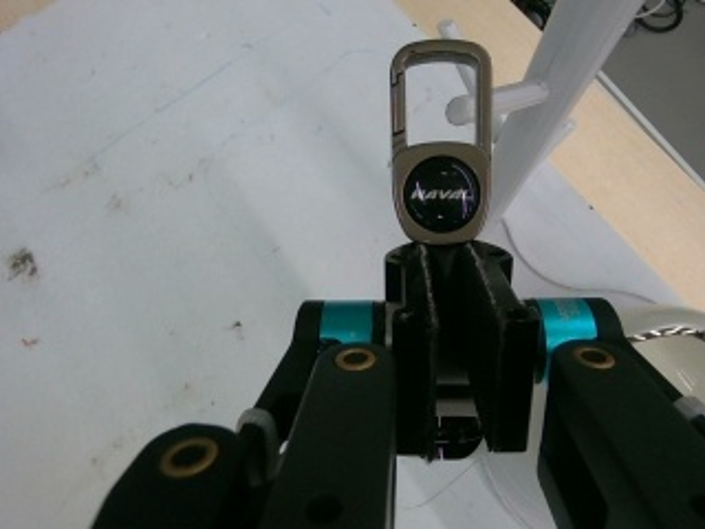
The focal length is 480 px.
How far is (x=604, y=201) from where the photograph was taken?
1.122ft

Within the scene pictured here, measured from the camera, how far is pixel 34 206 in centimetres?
35.9

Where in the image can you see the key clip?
[439,142]

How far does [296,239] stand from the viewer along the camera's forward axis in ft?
1.109

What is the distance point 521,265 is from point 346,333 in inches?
10.01

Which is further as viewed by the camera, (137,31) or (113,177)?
(137,31)

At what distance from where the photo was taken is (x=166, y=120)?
14.56 inches

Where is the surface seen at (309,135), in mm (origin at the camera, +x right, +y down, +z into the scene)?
(-31, -95, 358)

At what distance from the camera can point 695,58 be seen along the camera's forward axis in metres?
1.128

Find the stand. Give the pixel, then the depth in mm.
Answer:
(576, 67), 155 mm

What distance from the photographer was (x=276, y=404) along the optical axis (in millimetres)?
75

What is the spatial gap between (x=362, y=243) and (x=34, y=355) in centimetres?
22.8

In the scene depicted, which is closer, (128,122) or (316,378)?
(316,378)

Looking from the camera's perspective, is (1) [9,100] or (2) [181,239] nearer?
(2) [181,239]

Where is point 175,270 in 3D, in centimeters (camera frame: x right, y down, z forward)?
(-12.0, 0.4, 33.9)

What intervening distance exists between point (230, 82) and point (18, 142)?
16.0cm

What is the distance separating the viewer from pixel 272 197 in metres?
0.347

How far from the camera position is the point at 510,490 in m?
0.282

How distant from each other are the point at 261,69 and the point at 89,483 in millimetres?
308
